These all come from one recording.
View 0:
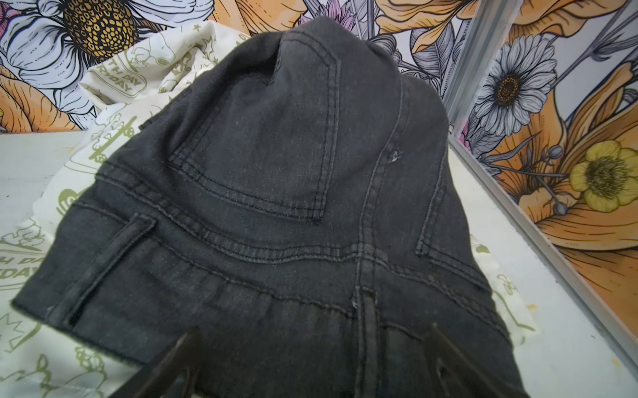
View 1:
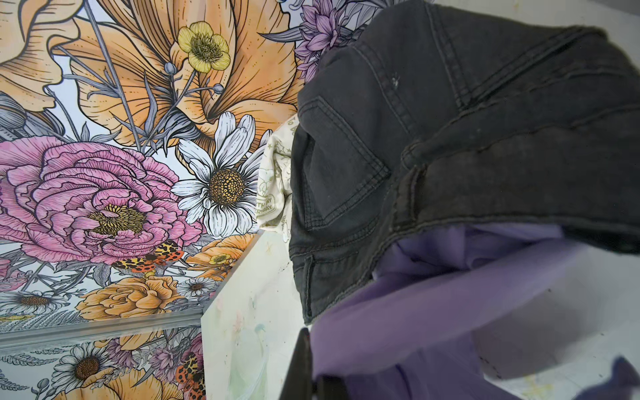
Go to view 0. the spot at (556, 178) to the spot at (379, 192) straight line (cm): 27.7
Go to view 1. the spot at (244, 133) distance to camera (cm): 42.7
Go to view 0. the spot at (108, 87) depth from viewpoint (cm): 26.6
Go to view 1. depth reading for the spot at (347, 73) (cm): 22.5
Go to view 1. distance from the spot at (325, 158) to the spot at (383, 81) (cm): 8.6
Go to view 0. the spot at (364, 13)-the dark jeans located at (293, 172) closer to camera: dark jeans located at (293, 172)
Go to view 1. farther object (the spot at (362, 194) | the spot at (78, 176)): spot at (78, 176)
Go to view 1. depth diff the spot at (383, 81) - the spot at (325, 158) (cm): -3.9
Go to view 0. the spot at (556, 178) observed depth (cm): 26.9
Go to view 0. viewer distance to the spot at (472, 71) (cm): 36.9
